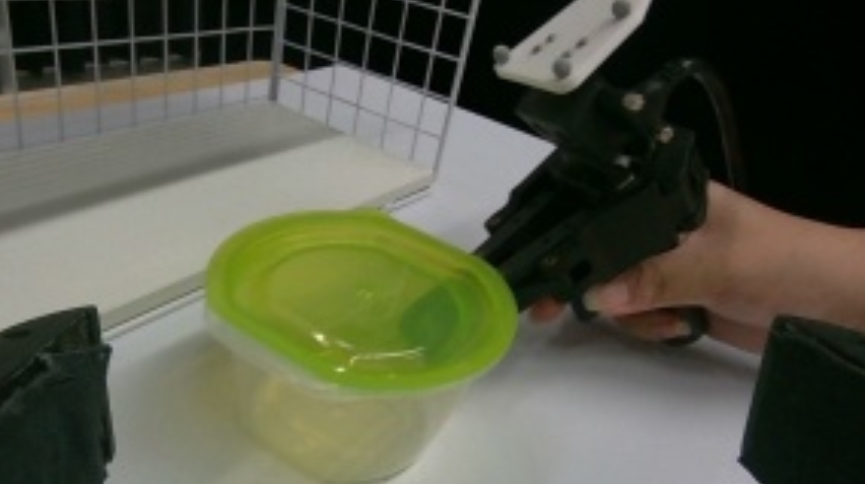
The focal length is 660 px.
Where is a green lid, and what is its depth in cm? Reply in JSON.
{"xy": [382, 308], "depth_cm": 24.6}
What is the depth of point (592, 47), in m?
0.25
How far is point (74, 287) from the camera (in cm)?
27.7
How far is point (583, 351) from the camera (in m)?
0.33
